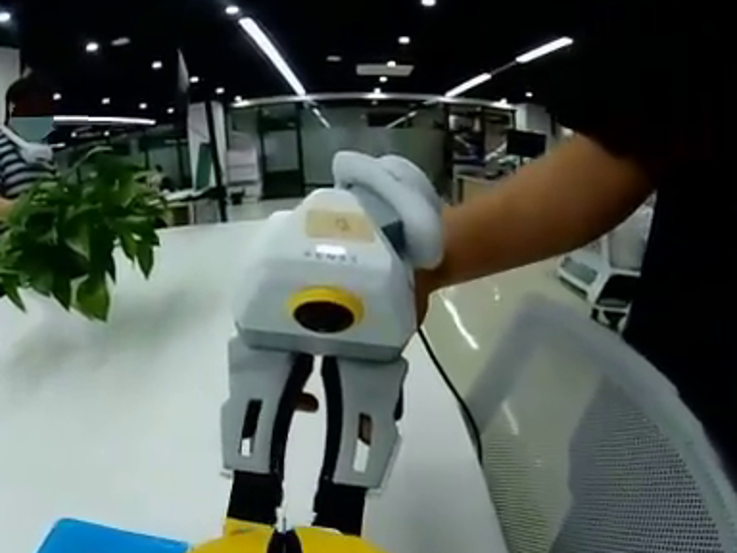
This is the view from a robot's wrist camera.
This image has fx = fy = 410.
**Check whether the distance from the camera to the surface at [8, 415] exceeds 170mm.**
yes

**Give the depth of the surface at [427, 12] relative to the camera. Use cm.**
373.0cm

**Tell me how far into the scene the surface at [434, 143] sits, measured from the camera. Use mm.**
5769mm

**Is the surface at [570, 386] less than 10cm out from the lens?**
no

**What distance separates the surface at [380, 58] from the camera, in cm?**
504.8cm

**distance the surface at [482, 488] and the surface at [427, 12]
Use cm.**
462.6cm

